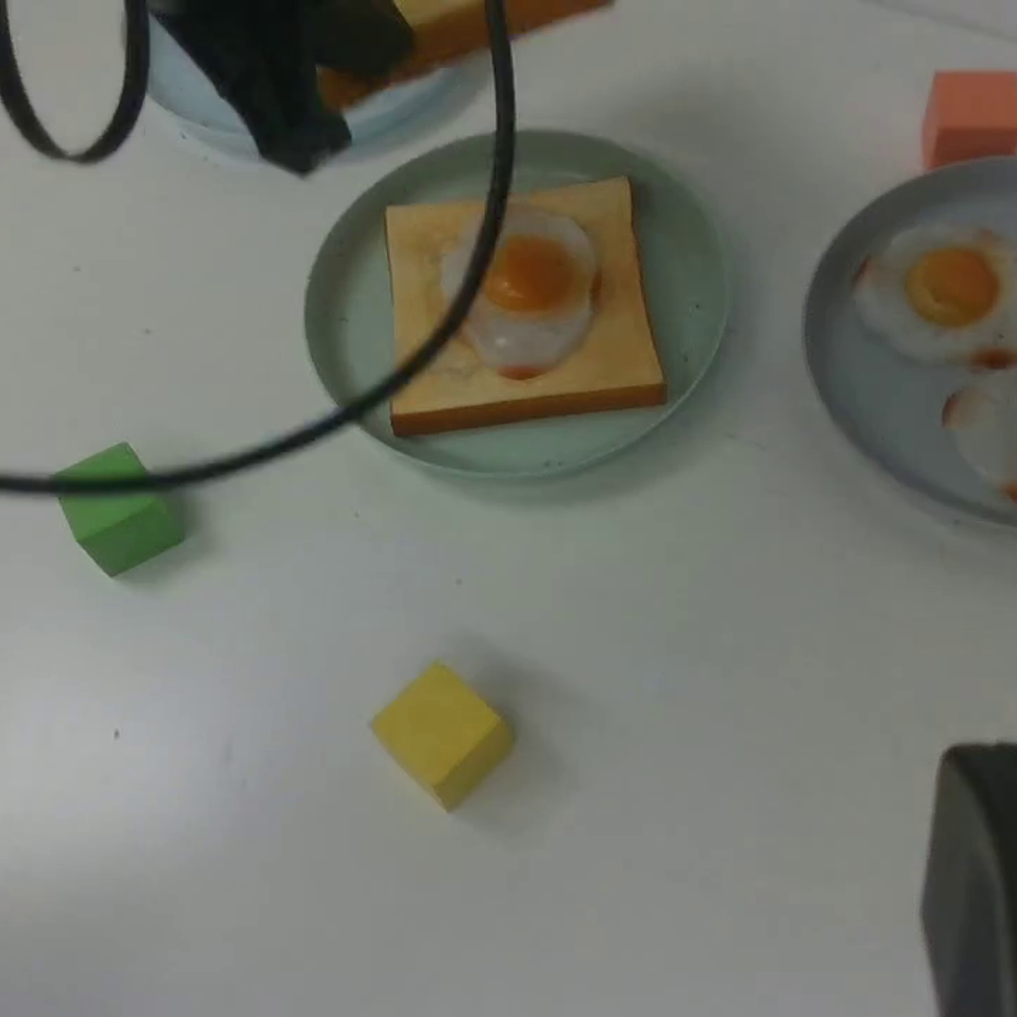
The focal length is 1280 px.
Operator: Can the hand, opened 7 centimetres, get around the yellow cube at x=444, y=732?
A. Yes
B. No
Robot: A
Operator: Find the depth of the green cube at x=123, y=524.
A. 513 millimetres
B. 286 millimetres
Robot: A
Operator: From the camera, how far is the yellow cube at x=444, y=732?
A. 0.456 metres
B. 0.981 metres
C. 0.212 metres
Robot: A
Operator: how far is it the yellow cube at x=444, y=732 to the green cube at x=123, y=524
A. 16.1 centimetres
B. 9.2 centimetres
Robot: A
